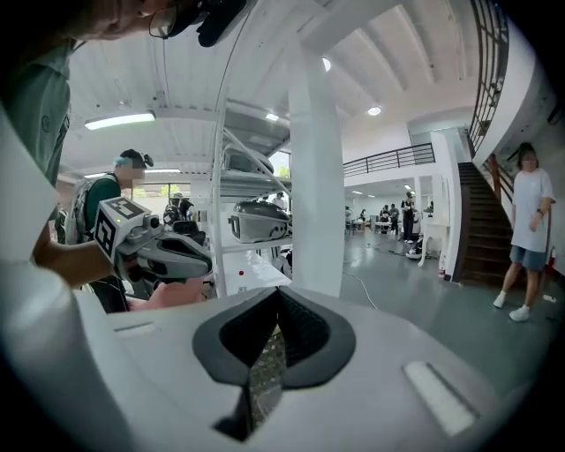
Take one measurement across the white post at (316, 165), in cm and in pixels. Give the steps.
Real size ≈ 31.2 cm
Edges: (290, 167), (342, 165)
Size in the image = √((342 − 290)² + (167 − 165)²) = 52 px
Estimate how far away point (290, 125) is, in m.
0.771
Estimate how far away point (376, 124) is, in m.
3.897
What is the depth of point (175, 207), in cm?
205.9
